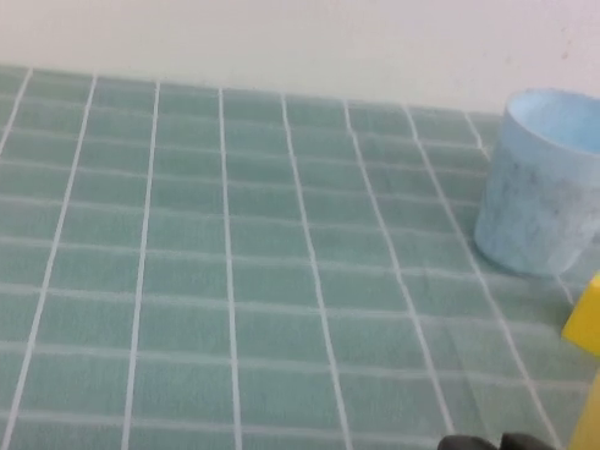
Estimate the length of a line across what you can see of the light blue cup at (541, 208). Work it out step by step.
Actual size ≈ 10.1 cm
Edge pixels: (528, 274), (565, 91)
Apparent size = √((565 - 528)² + (274 - 91)²) = 187 px
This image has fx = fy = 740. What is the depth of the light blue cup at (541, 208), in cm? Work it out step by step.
Distance = focal length · actual size / apparent size = 740 · 10.1 / 187 = 40.0 cm
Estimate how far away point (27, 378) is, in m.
0.324
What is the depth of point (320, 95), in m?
0.585
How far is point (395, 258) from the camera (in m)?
0.427
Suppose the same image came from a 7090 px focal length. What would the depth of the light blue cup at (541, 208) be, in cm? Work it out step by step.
Distance = focal length · actual size / apparent size = 7090 · 10.1 / 187 = 382.9 cm
